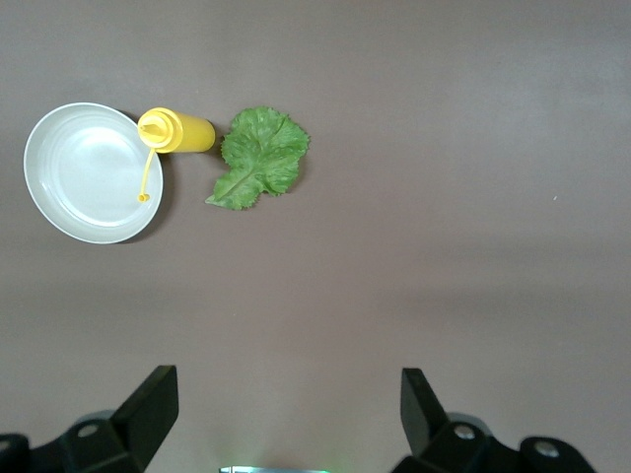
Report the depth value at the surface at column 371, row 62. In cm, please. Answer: 51.2
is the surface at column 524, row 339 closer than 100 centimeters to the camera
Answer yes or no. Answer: yes
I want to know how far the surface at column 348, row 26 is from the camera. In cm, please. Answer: 50.3
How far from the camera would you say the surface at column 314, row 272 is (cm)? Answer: 58.0
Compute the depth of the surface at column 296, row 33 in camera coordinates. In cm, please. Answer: 50.7
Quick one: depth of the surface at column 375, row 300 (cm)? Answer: 58.6
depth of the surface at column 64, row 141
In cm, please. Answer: 54.3
